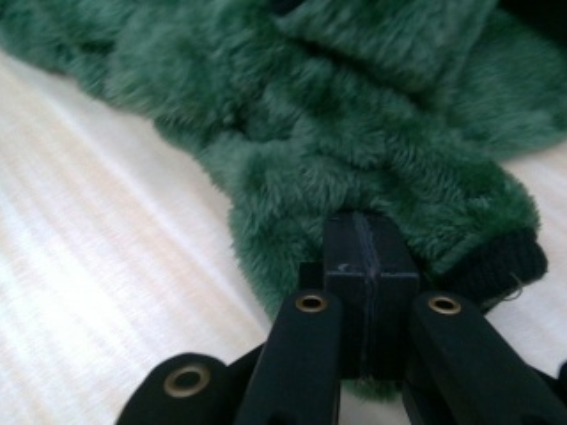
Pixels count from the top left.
What depth would a depth sensor at the camera report for the spot at pixel (365,100)? Give it in cm.
=> Roughly 9 centimeters
distance from camera to the spot at pixel (463,314)? Give it in cm.
=> Roughly 6 centimeters
Tell me the distance from the viewpoint to the spot at pixel (525,144). Give it in cm.
=> Roughly 10 centimeters
So how far away from us is the spot at pixel (378,216) in this picture? Give it in cm.
=> Roughly 9 centimeters
